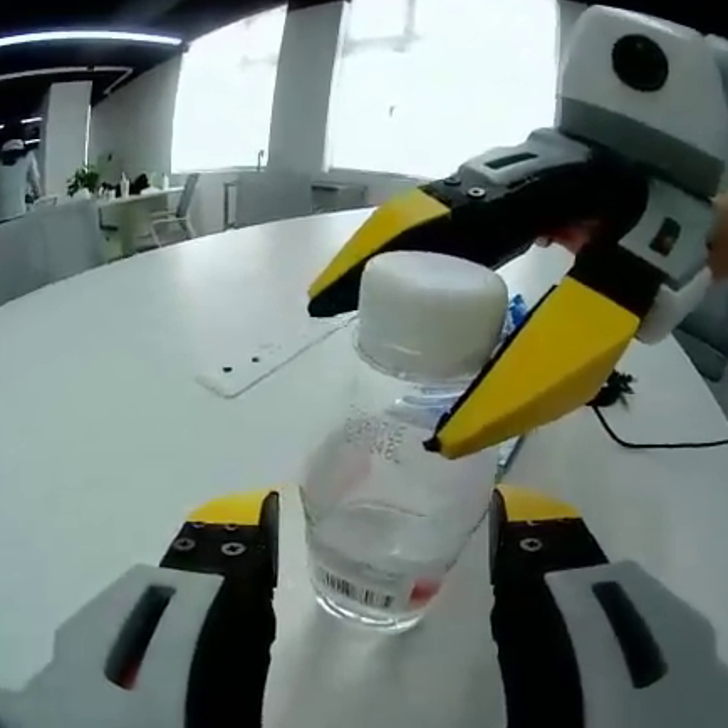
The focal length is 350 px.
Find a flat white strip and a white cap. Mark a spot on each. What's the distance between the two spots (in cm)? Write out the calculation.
Flat white strip: at (265, 358), depth ≈ 36.2 cm
White cap: at (428, 316), depth ≈ 6.5 cm
Offset across the image ≈ 13.6 cm
Depth offset = 36.2 − 6.5 = 29.7 cm
Total distance = √(offset across the image² + depth offset²) = √(13.6² + 29.7²) = 32.7 cm
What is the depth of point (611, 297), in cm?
7.6
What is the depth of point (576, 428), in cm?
30.1
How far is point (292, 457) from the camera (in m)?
0.245
